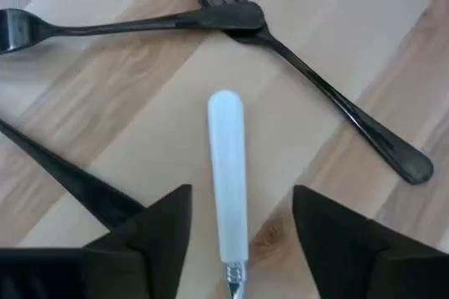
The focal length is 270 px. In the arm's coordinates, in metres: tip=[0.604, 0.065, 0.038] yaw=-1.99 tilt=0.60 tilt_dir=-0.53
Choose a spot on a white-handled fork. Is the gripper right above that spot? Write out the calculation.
White-handled fork: at (227, 166)
Going straight down, the gripper lands at: (234, 200)
Gap right in the image ≈ -0.004 m
Gap up in the image ≈ 0.017 m
Image right, in the arm's axes = (cos(yaw), sin(yaw)) = (cos(-1.99), sin(-1.99)) = (-0.407, -0.913)
Image up, in the arm's axes = (-sin(yaw), cos(yaw)) = (0.913, -0.407)
Move = gap right * image right + gap up * image up = -0.004 * (-0.407, -0.913) + 0.017 * (0.913, -0.407) = (0.017, -0.003) m
Target = tip + move = (0.604, 0.065) + (0.017, -0.003) = (0.621, 0.062) m
Distance to move = sqrt(0.017^2 + (-0.003)^2) = 0.017 m
Lined up (within 0.02 m)? 0.017 < 0.02, so yes
